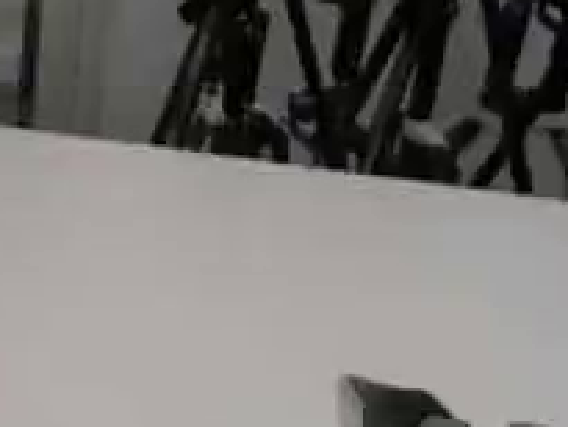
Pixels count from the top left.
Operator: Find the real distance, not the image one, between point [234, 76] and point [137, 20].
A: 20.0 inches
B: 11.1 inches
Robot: A
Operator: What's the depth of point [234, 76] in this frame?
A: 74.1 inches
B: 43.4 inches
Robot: B
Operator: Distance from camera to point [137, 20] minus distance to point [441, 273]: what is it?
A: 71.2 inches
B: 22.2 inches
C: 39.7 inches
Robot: C
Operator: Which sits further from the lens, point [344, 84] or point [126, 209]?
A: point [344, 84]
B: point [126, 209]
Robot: A
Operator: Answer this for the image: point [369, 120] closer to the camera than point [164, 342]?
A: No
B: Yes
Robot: A
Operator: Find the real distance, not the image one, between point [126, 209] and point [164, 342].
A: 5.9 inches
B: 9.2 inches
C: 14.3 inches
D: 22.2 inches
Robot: A
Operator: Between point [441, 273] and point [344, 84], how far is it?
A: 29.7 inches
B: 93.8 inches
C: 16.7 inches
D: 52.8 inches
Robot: A
